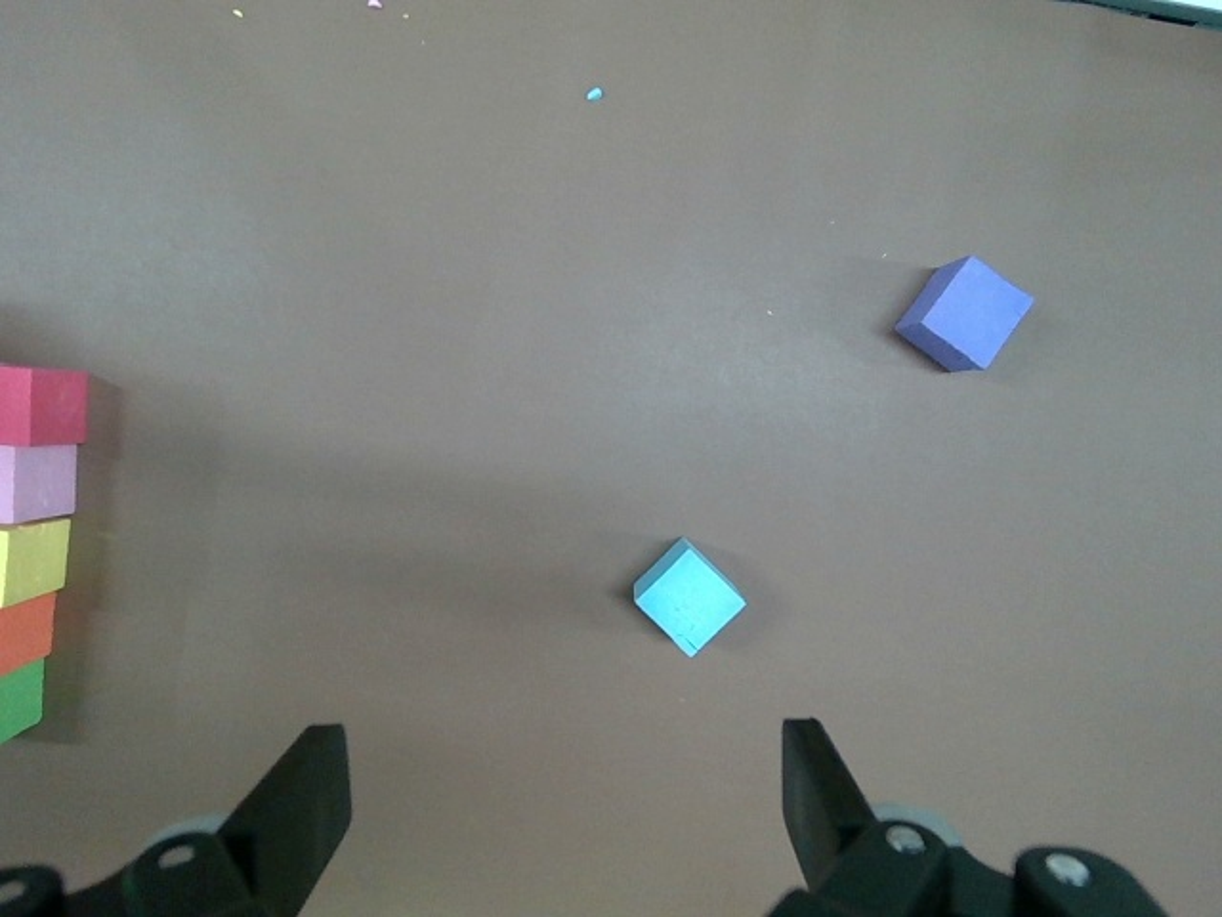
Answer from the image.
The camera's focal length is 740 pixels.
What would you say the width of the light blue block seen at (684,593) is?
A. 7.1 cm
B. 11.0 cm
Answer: A.
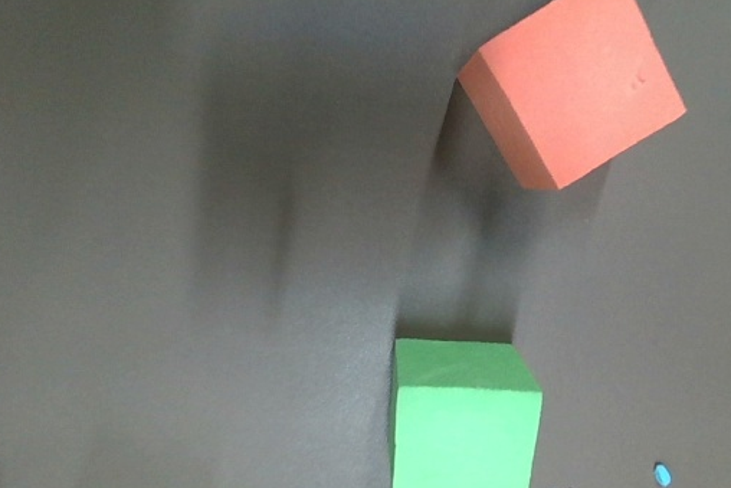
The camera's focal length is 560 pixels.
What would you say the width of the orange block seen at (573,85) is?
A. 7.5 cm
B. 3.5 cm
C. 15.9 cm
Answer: A.
